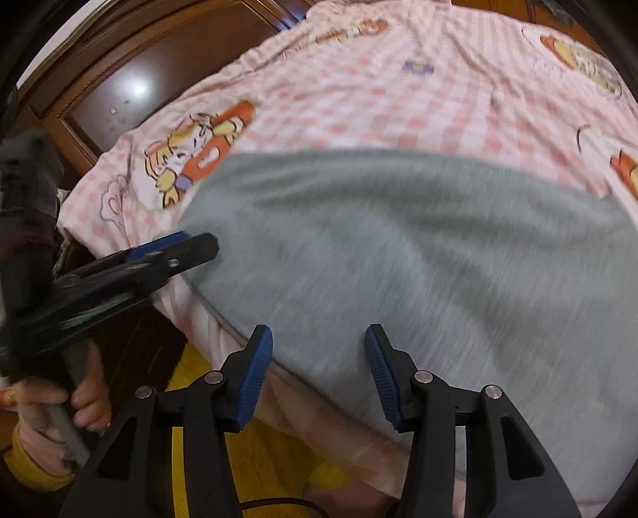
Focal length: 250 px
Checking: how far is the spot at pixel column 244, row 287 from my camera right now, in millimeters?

Estimated at 154 millimeters.

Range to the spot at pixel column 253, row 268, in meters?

Maybe 0.159 meters.

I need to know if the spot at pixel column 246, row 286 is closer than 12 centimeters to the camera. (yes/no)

no

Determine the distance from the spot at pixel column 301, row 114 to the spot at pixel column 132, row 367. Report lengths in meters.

About 0.649 meters, straight-line.

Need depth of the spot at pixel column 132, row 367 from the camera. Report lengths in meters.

Close to 0.446 meters.

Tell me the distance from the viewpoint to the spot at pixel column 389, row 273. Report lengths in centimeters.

Roughly 13.0 centimeters.

